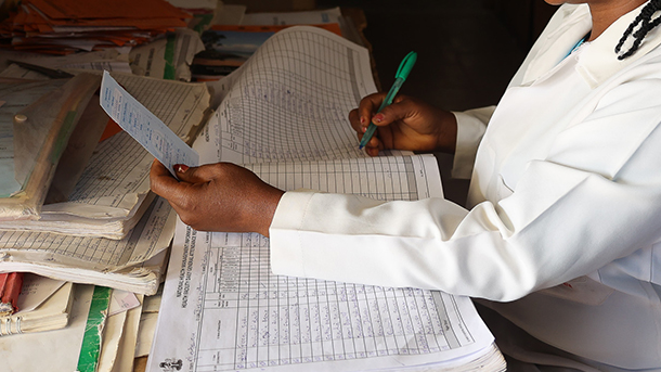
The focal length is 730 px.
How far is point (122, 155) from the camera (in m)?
0.921
